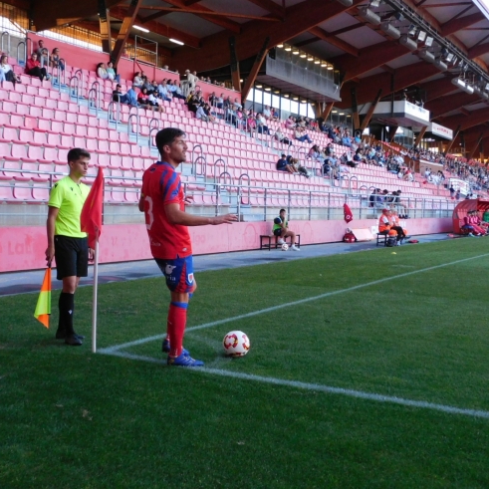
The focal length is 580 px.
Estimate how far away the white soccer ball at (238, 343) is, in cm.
512.1
